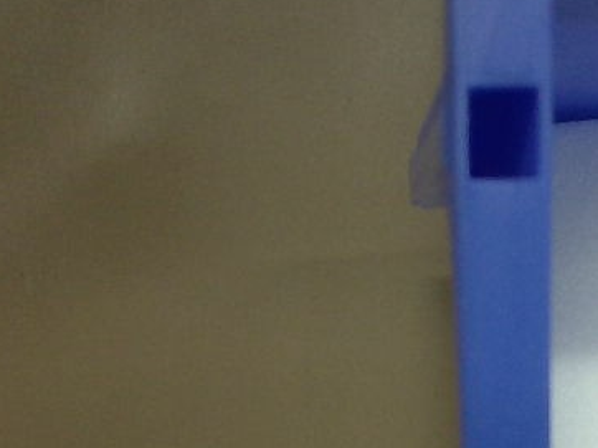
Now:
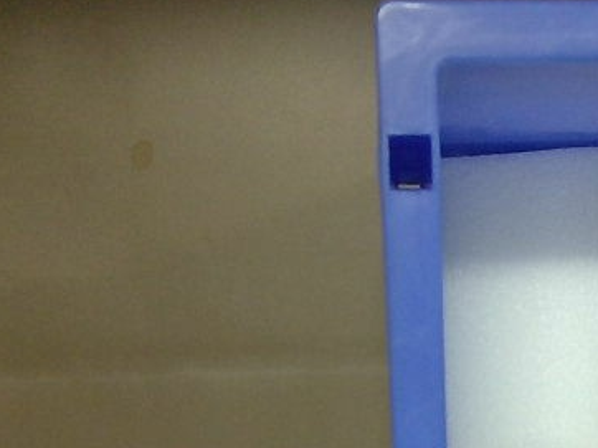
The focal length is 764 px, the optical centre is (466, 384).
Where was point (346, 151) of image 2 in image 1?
out of view
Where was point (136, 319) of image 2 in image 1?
out of view
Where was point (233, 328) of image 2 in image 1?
out of view
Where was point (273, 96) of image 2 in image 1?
out of view
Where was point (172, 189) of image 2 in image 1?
out of view
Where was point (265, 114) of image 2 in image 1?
out of view
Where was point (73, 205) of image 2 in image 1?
out of view
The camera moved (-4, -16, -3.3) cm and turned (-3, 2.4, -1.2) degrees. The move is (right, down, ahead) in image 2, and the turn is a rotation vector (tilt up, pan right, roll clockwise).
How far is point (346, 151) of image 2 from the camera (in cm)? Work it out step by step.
Match in image 1: out of view, so can't triangulate
Depth by eye ≈ 26.1 cm
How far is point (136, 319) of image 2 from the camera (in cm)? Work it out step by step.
Match in image 1: out of view, so can't triangulate
Depth by eye ≈ 26.6 cm
